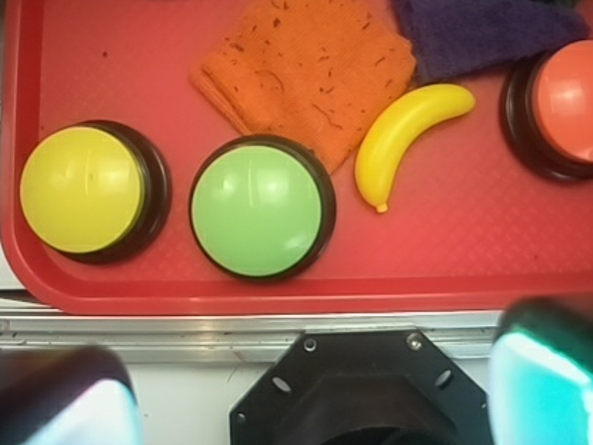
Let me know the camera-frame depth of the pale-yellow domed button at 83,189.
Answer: 26.0 cm
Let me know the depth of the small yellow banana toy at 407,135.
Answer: 26.8 cm
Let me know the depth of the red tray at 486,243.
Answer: 28.4 cm
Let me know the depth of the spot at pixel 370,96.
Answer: 27.6 cm
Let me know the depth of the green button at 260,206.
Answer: 25.5 cm
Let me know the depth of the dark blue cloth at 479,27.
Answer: 26.7 cm
